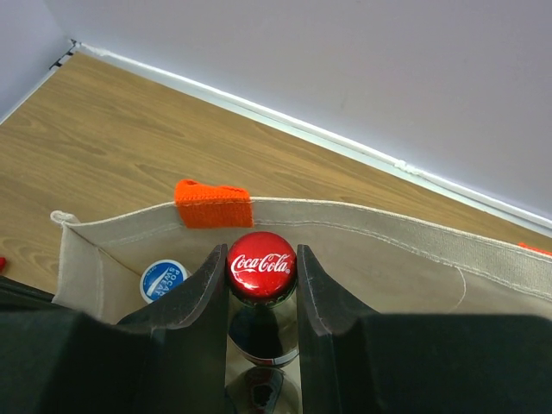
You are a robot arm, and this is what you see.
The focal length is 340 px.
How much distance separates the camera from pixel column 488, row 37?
31.3 centimeters
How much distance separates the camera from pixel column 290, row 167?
48.6 centimeters
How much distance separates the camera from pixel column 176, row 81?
55.5 centimeters
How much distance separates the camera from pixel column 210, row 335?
8.5 centimeters
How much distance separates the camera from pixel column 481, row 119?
38.8 centimeters
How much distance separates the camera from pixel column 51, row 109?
52.4 centimeters
